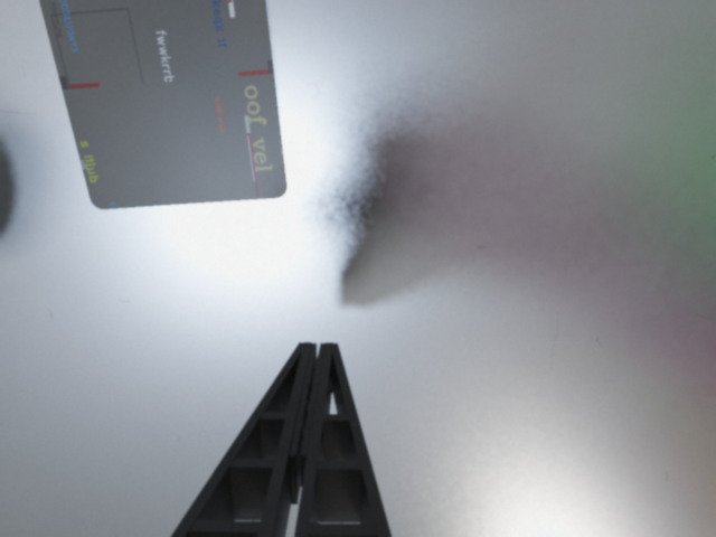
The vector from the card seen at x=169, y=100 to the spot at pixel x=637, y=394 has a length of 15.8 centimetres.
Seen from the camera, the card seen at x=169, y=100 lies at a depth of 12.8 centimetres.
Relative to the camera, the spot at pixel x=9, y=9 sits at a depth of 12.3 centimetres.
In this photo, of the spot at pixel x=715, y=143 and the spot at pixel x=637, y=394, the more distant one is the spot at pixel x=637, y=394.
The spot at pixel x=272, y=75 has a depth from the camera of 12.5 centimetres.
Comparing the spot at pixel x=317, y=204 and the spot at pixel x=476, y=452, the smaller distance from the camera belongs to the spot at pixel x=317, y=204.
